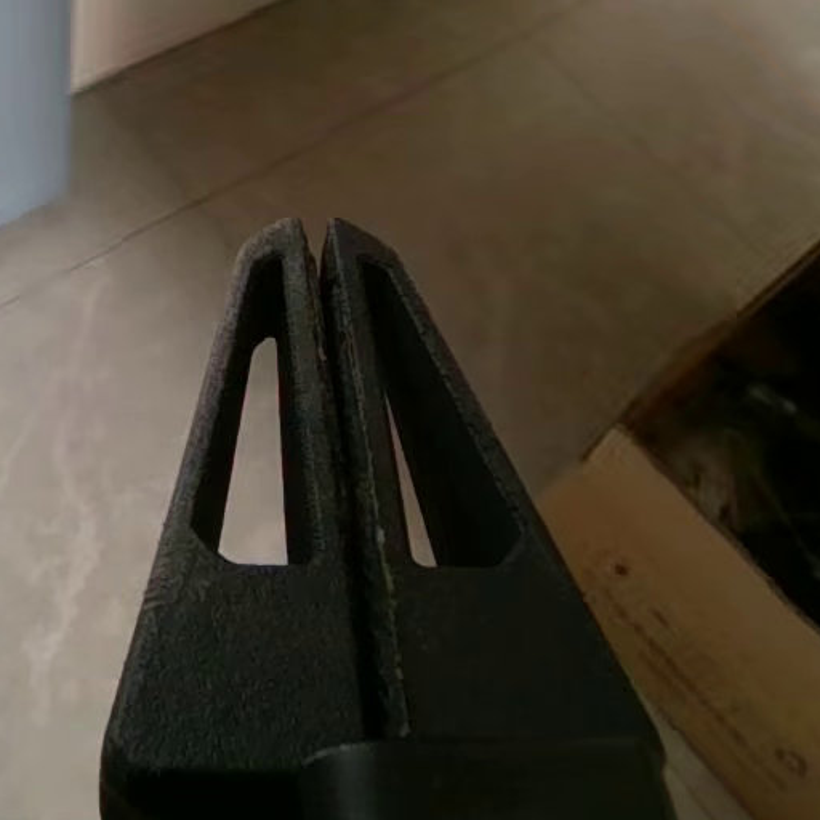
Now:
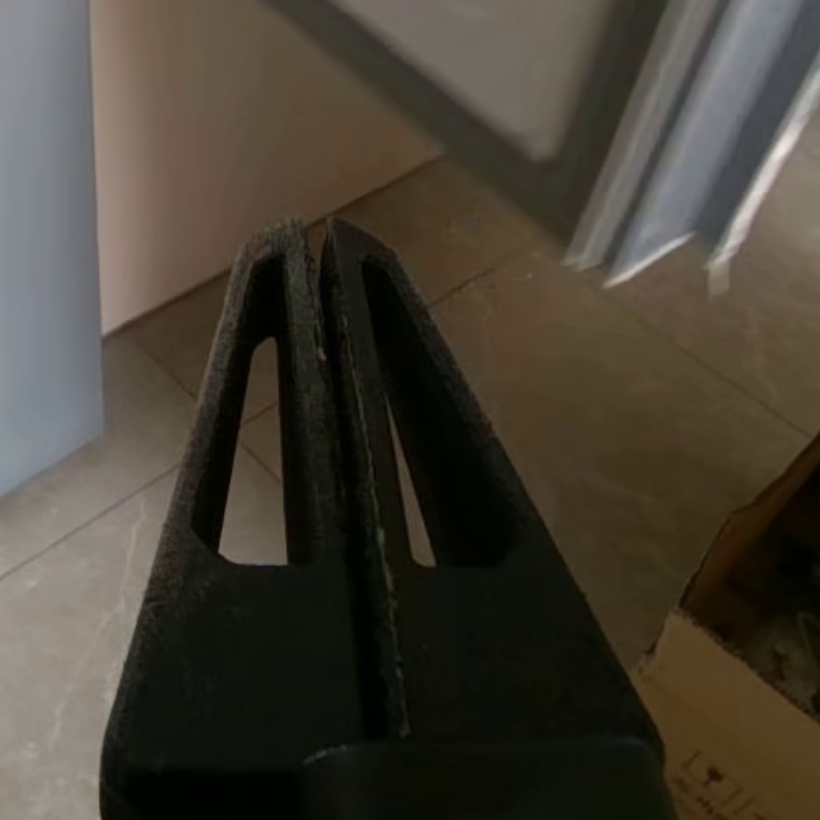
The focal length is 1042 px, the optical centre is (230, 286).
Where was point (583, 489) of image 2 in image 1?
[540, 292]
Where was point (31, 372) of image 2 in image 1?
out of view
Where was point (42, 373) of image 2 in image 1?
[7, 129]
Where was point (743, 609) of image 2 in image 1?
[673, 419]
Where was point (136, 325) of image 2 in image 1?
[107, 87]
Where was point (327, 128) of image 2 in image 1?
out of view
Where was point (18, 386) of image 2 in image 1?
out of view
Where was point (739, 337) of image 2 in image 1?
[718, 155]
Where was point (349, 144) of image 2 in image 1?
out of view
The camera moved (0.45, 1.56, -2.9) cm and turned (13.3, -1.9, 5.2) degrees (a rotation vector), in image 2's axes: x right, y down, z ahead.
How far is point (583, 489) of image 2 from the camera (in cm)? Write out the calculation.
In image 1: (540, 292)
Lens distortion: small
Without the rotation = (540, 292) rotated by (-13.3, 1.9, -5.2) degrees = (597, 508)
Shift in y = 508 - 489 = 19 px
Pixels from centre = 508 - 286 = 222 px
Depth = (focal length * move down - pixels from centre * move ahead) / shift = (1042 * 1.56 - 222 * (-2.9)) / 19 = (1625.52 - (-643.8)) / 19 = 2269.32 / 19 = 119.4 cm
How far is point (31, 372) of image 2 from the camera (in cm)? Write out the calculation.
In image 1: out of view, so can't triangulate
Estimated depth ≈ 104.4 cm
